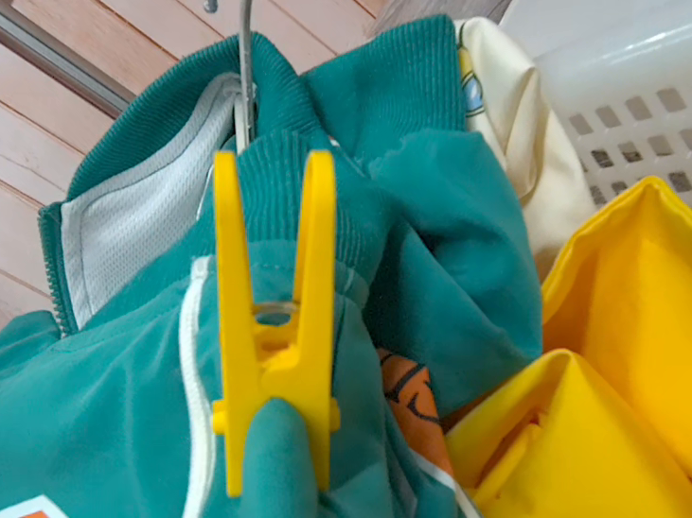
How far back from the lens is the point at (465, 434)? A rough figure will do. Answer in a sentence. The depth is 17 cm.
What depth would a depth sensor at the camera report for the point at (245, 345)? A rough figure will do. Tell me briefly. Estimated at 9 cm.
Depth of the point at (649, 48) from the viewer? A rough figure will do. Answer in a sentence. The camera is 18 cm from the point at (649, 48).
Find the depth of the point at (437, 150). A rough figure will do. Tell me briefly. Looks like 19 cm.
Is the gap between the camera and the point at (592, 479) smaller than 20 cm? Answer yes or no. Yes.
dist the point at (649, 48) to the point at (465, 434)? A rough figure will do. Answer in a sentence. That's roughly 11 cm.
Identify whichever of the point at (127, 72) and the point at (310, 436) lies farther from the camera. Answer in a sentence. The point at (127, 72) is further.
